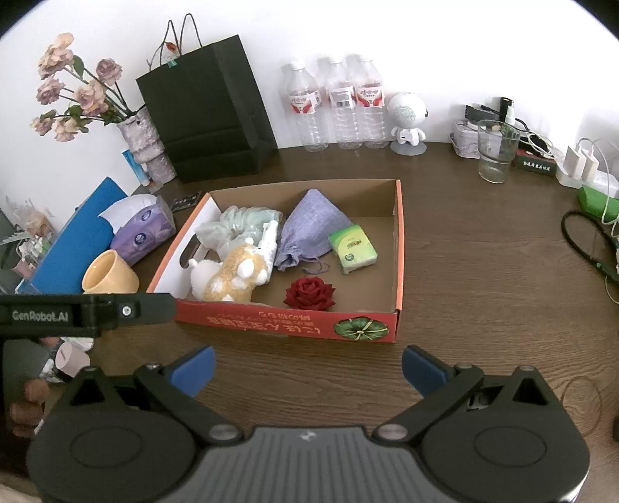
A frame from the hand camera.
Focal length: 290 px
Prompt: In which direction, right or left, would the lilac pouch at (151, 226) travel across the frame if it were brought toward the middle?
Response: right

Prompt: Seen from the camera, does reaching the lilac pouch from its left put the hand between the green tissue pack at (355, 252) and the lilac pouch?
Response: no

Prompt: Which should you avoid if you want the larger object, the black bag at (205, 105) or the green tissue pack?
Response: the green tissue pack

Prompt: Holding which one near the lens would still let the robot see more of the scene, the green tissue pack or the black bag at (205, 105)?
Response: the green tissue pack

